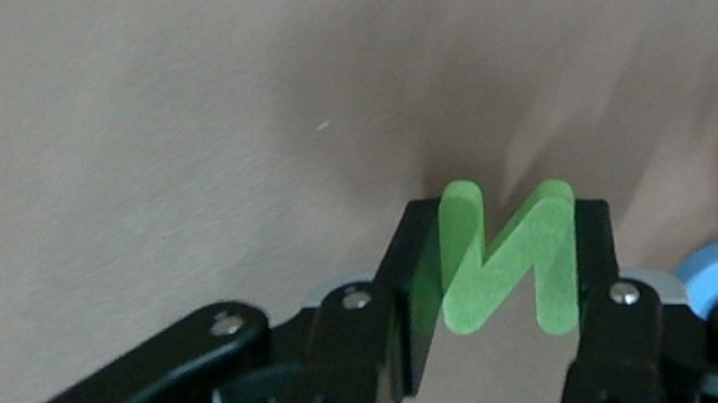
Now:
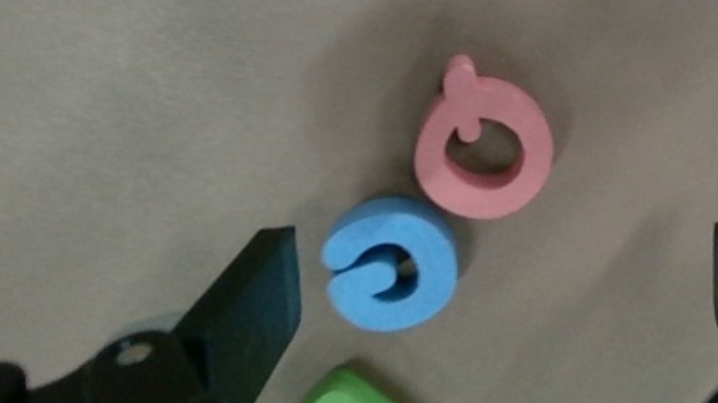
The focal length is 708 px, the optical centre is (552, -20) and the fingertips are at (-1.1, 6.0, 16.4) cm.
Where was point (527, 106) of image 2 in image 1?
out of view
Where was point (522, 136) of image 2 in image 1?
out of view
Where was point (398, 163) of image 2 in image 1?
[709, 212]
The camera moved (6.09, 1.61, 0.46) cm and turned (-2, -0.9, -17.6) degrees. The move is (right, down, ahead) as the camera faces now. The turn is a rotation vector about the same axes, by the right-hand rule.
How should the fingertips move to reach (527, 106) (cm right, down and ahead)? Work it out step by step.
Match in image 1: out of view, so can't triangulate
Estimated depth ≈ 16.7 cm
Right of the camera = (x − centre x) × depth ÷ focal length = (527 − 552) × 16.7 ÷ 708 = -0.6 cm
Down from the camera = (y − centre y) × depth ÷ focal length = (106 − (-20)) × 16.7 ÷ 708 = 3.0 cm
From the fingertips = (right, down, depth) − fingertips = (-0.6, 3.0, 16.7) − (-1.1, 6.0, 16.4) = (0.5, -3.0, 0.3) cm
If I closed now, would that point be between the fingertips? no
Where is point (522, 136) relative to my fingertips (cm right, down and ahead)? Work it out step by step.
Match in image 1: out of view, so can't triangulate
Estimated depth ≈ 16.7 cm
Right of the camera = (x − centre x) × depth ÷ focal length = (522 − 552) × 16.7 ÷ 708 = -0.7 cm
Down from the camera = (y − centre y) × depth ÷ focal length = (136 − (-20)) × 16.7 ÷ 708 = 3.7 cm
From the fingertips = (right, down, depth) − fingertips = (-0.7, 3.7, 16.7) − (-1.1, 6.0, 16.4) = (0.4, -2.3, 0.3) cm
If I closed now, would that point be between the fingertips? no
